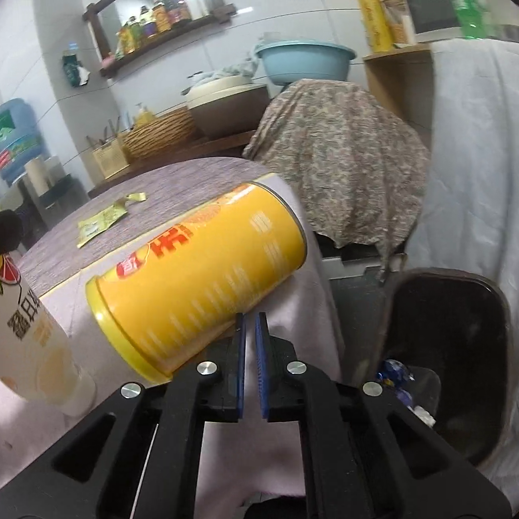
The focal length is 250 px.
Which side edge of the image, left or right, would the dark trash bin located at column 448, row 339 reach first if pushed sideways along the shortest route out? right
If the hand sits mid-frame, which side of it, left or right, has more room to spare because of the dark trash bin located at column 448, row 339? left
